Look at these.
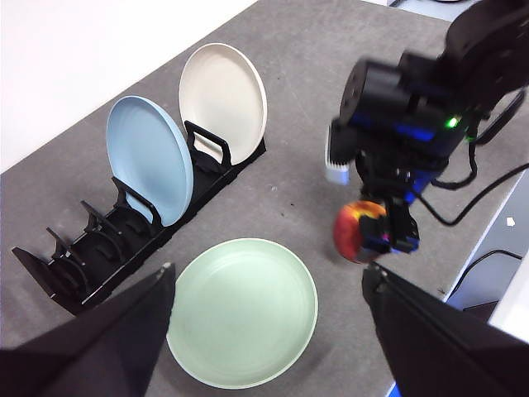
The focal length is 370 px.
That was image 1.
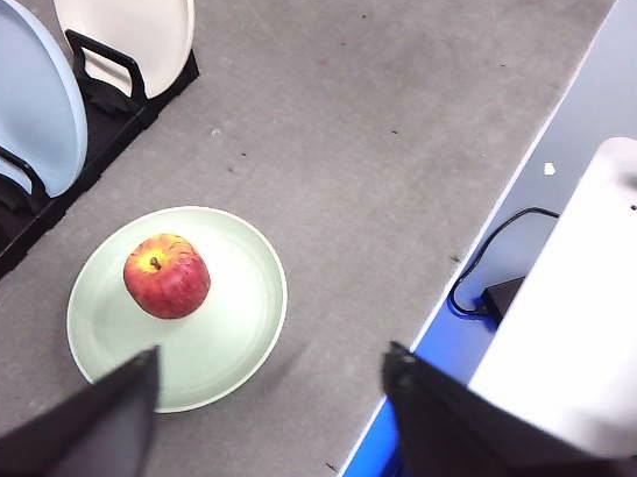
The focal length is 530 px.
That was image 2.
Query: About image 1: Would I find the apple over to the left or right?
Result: Right
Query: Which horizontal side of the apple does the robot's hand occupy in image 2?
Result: Right
